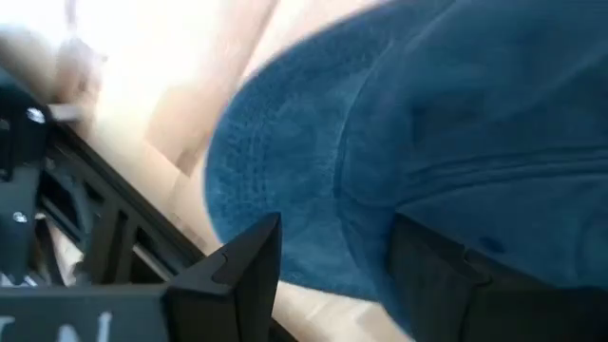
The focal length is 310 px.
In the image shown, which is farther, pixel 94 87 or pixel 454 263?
pixel 94 87

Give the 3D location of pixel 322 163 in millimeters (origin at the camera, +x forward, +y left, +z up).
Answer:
(133, -7, 5)

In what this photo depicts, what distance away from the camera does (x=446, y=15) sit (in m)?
0.101

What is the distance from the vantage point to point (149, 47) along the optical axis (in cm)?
19.4

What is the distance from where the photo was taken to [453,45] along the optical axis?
102 millimetres

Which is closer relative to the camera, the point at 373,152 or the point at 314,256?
the point at 373,152

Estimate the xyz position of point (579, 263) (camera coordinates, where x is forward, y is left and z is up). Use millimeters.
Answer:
(118, -105, -34)

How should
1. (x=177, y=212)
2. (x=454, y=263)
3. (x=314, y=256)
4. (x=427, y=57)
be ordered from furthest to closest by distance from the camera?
1. (x=177, y=212)
2. (x=314, y=256)
3. (x=427, y=57)
4. (x=454, y=263)

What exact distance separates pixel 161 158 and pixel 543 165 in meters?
0.224

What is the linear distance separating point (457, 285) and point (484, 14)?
0.282 feet

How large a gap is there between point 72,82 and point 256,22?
0.166 m

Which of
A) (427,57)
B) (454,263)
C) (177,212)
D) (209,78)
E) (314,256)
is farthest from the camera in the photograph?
(177,212)

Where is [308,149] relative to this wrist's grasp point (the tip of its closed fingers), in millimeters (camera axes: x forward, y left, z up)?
(23, 9, 30)

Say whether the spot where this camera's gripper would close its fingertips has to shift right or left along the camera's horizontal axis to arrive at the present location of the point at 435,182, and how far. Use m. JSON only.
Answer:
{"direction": "right", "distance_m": 0.042}

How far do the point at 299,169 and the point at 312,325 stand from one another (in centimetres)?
13.4

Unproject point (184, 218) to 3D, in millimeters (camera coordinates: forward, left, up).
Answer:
(232, 92, -33)

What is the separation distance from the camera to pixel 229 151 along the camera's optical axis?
141 millimetres

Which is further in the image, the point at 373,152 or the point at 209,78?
the point at 209,78

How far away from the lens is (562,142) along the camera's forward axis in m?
0.109

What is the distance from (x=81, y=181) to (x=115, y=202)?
33 millimetres

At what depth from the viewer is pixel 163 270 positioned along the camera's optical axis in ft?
0.733

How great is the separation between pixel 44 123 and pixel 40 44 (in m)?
0.068

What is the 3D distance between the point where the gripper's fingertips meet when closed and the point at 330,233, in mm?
33

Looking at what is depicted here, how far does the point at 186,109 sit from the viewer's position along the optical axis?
198 millimetres

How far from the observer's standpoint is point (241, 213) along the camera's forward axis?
150 mm

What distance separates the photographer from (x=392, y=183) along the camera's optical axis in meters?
0.122

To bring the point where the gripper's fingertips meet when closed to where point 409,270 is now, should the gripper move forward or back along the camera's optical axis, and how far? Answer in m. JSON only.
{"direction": "back", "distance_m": 0.024}
